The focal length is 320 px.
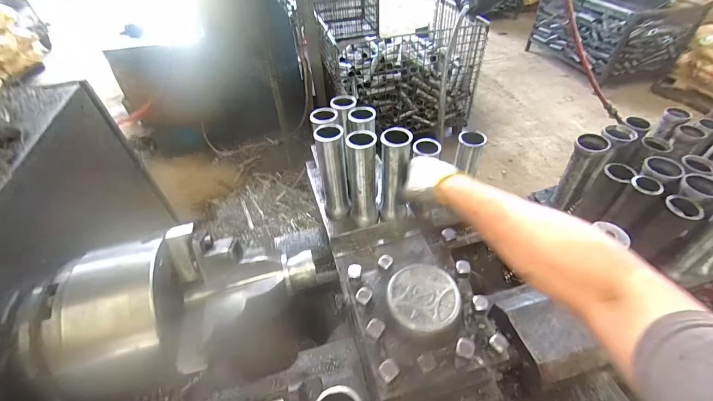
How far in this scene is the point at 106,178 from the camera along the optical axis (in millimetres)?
679

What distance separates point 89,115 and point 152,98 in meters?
1.78

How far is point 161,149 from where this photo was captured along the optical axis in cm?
229.3

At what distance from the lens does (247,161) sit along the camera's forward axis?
2235 mm

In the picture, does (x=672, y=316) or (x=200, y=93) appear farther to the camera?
(x=200, y=93)

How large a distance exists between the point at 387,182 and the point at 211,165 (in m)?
2.04

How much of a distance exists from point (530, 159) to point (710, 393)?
2226 millimetres

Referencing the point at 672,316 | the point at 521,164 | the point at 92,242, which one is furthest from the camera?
the point at 521,164

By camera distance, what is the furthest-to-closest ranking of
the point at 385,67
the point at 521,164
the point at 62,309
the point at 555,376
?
the point at 521,164 > the point at 385,67 > the point at 555,376 > the point at 62,309

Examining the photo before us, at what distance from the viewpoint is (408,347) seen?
357 mm

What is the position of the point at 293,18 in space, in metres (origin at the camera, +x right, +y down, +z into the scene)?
(-0.391, -1.131, 1.978)

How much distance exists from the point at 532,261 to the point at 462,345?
11.9 cm

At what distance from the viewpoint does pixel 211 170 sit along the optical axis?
2261mm

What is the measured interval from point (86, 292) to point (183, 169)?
2.14 meters

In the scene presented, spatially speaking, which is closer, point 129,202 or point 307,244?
point 307,244

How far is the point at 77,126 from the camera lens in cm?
61.0

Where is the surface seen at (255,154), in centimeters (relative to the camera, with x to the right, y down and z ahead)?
(-71.3, -32.6, 225.9)

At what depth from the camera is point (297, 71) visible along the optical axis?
84.22 inches

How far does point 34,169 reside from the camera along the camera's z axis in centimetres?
48.9

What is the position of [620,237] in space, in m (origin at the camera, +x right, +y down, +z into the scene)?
(0.407, 0.057, 0.493)

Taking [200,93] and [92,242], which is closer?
[92,242]

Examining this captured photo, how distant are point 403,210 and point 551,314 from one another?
30.6 centimetres

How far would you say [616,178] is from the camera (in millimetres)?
580
